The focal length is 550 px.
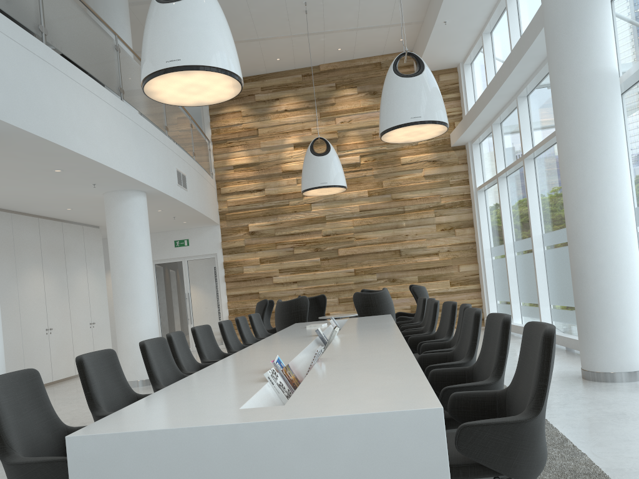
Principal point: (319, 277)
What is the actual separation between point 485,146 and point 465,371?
980 centimetres

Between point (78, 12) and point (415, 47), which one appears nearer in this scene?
point (78, 12)

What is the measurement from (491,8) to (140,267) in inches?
312

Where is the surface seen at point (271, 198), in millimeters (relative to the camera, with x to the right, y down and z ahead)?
(-1176, -1951, 13631)

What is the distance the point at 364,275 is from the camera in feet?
43.8

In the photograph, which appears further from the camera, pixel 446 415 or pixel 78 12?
pixel 78 12

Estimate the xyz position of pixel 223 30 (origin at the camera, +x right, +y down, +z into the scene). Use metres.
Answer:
(-0.81, -2.08, 4.67)

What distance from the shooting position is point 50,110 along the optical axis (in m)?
5.98

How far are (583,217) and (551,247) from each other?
3.65 meters

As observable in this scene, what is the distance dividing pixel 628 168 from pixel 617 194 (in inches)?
13.8

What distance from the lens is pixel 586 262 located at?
570cm

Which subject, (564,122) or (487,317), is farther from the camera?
(564,122)

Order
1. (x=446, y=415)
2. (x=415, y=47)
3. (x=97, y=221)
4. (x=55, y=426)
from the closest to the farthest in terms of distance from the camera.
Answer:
1. (x=55, y=426)
2. (x=446, y=415)
3. (x=97, y=221)
4. (x=415, y=47)

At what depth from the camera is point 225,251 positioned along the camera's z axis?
13.8 m

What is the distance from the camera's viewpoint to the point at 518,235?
35.3 feet

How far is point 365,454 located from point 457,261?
1143 centimetres

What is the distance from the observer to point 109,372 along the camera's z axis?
3.65 m

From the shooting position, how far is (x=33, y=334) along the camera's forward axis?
31.6 ft

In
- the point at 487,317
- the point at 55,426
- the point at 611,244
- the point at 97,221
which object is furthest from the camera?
the point at 97,221

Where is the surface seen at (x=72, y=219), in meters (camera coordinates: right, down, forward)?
(-4.87, -1.16, 10.92)

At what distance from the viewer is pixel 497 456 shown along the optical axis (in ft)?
7.46

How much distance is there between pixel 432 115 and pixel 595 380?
349cm

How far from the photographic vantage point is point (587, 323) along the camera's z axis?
5750 millimetres
